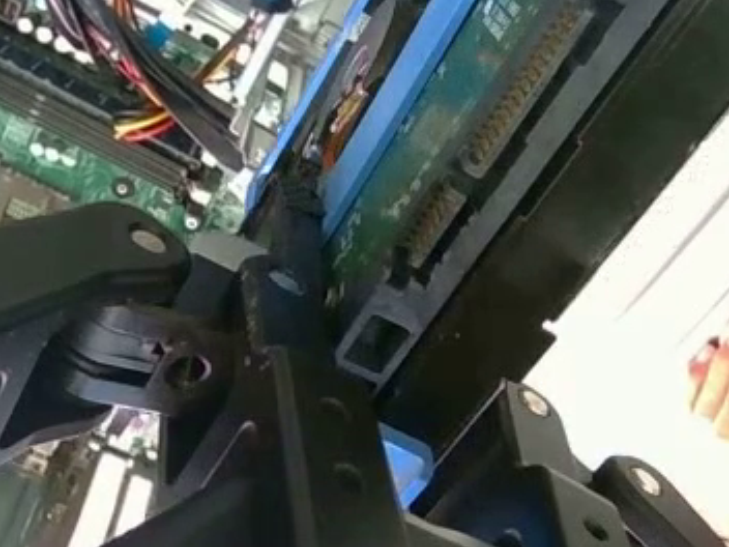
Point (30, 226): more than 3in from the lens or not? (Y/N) Y.
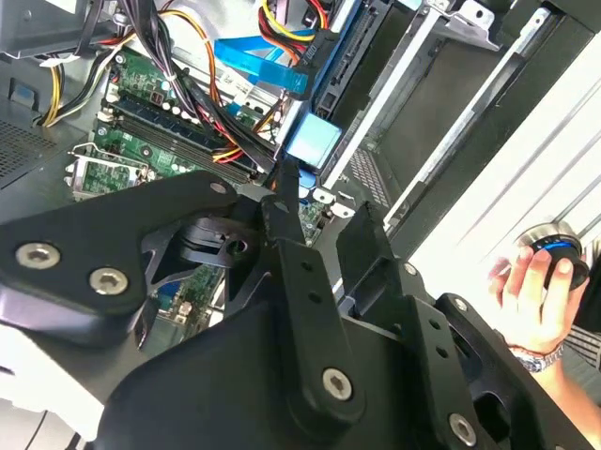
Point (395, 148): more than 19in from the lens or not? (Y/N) N.
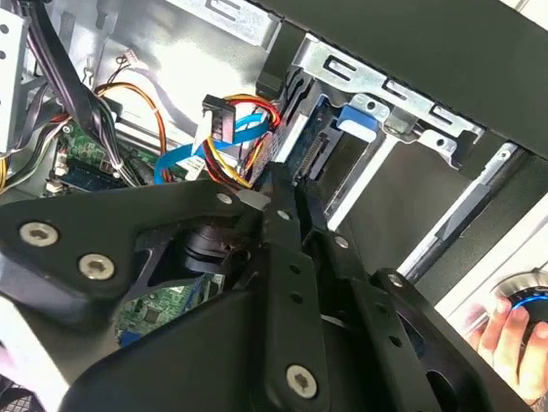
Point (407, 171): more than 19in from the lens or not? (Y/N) N.
